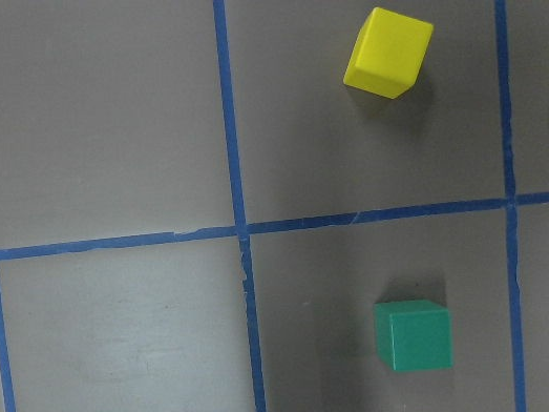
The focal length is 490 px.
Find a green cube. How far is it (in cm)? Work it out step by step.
Position in the image: (413, 328)
Edges: (377, 338), (450, 332)
Size in the image = sqrt((450 - 377)**2 + (338 - 332)**2) = 73 px
Actual size ~ 6.1 cm
Distance from the camera = focal length * actual size / size in the image = 490 * 6.1 / 73 = 40.9 cm
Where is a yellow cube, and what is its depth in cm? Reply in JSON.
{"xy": [392, 44], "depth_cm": 38.4}
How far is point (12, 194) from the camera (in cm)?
45.8
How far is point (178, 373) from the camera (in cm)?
46.5
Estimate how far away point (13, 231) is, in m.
0.461
